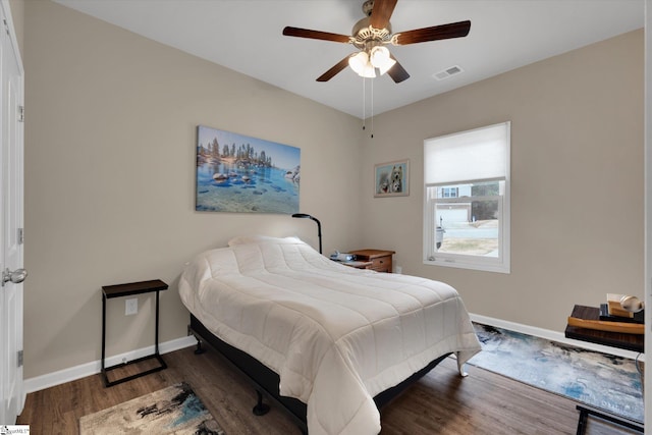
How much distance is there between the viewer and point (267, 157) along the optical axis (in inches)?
131

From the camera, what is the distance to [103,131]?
2.32 meters

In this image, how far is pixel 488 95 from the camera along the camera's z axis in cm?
326

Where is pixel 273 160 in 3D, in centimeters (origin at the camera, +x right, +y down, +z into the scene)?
(-62, -67, 338)

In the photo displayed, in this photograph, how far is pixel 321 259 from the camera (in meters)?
3.06

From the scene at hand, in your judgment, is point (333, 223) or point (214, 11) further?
point (333, 223)

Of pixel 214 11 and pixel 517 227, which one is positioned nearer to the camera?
pixel 214 11

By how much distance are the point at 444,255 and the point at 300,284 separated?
2.29 m

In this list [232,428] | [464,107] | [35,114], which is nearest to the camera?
[232,428]

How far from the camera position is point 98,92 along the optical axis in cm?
230

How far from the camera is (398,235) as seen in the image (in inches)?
160

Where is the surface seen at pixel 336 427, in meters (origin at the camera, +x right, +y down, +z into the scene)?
(0.04, 0.87, 1.20)

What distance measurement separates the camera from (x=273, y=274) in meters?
2.50

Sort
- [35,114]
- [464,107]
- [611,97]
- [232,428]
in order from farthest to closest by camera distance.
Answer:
[464,107] > [611,97] > [35,114] > [232,428]

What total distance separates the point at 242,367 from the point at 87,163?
1.97m

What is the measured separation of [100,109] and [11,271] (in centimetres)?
149

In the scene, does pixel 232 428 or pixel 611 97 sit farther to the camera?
pixel 611 97

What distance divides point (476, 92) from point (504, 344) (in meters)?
2.74

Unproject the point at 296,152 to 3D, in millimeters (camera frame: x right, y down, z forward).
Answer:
(-366, -821, 3629)

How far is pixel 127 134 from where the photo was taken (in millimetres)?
2436

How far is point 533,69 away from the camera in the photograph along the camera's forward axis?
2.95m

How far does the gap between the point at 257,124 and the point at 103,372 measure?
2653 millimetres

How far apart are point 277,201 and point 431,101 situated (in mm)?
2367
